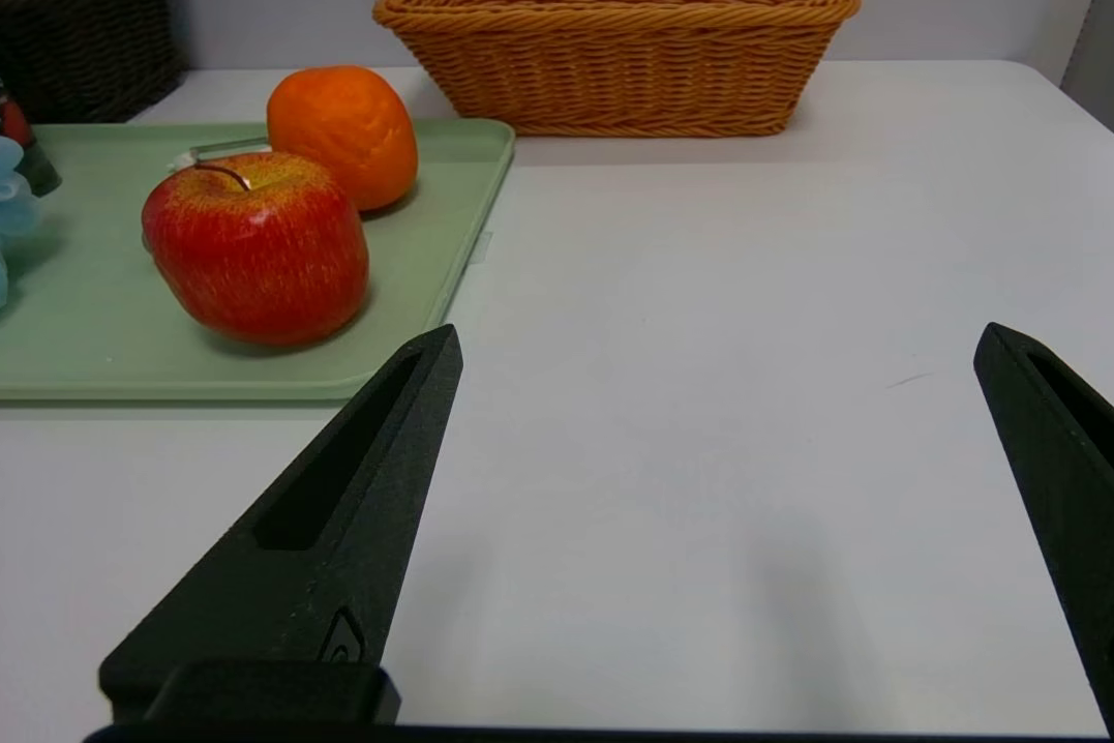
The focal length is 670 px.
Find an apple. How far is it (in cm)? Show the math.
Position in the image: (250, 216)
Edge pixels: (237, 155), (276, 344)
Apparent size = sqrt((276 - 237)^2 + (344 - 155)^2) = 193 px
True size ≈ 7.8 cm
Distance from the camera = focal length * true size / apparent size = 670 * 7.8 / 193 = 27.1 cm
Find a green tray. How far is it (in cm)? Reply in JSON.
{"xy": [98, 337], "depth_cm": 30.1}
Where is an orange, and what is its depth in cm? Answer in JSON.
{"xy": [337, 115], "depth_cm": 33.1}
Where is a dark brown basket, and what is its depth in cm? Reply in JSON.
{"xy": [85, 53], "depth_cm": 45.3}
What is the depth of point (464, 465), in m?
0.244
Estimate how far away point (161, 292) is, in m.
0.326
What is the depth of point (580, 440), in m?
0.251
